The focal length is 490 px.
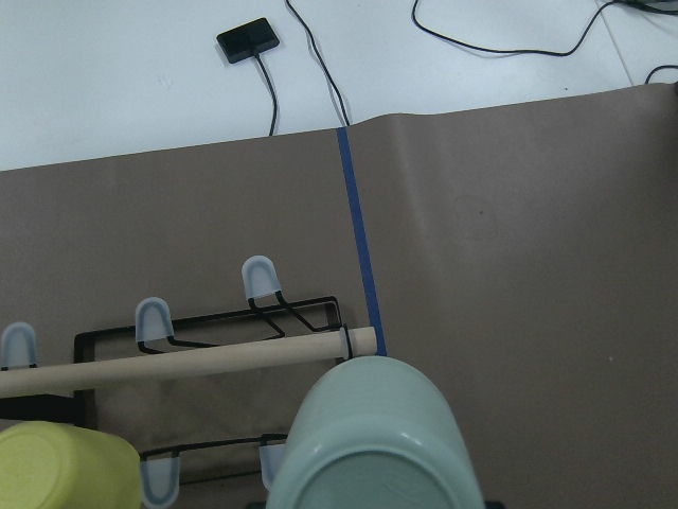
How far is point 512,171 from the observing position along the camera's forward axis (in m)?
0.486

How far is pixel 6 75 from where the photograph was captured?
0.644m

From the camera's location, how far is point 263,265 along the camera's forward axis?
0.286m

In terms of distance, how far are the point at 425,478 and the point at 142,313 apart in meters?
0.206

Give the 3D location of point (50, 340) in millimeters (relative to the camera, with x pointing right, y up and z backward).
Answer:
(-255, -74, -433)

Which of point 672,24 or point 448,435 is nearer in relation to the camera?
point 448,435

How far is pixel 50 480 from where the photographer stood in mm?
247

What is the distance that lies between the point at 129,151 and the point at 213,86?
0.136 m

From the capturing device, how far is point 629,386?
1.377 feet

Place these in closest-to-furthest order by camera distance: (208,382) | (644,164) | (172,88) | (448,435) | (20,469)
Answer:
(448,435)
(20,469)
(208,382)
(644,164)
(172,88)

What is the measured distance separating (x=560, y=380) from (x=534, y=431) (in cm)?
5.0

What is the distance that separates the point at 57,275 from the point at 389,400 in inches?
16.52

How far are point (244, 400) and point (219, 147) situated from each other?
0.248 m

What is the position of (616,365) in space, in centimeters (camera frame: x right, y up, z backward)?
(24.0, -9.4, -42.6)

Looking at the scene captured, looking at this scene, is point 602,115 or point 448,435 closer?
point 448,435

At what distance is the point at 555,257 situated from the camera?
0.457 m

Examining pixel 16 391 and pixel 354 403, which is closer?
pixel 354 403

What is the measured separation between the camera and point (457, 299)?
0.444m

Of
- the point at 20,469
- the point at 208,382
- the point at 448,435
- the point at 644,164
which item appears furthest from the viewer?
the point at 644,164

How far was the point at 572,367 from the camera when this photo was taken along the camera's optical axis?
16.73 inches

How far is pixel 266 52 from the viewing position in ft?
2.168

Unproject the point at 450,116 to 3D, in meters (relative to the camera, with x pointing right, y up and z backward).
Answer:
(0.115, 0.144, -0.505)

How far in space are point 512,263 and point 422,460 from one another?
36.5 cm
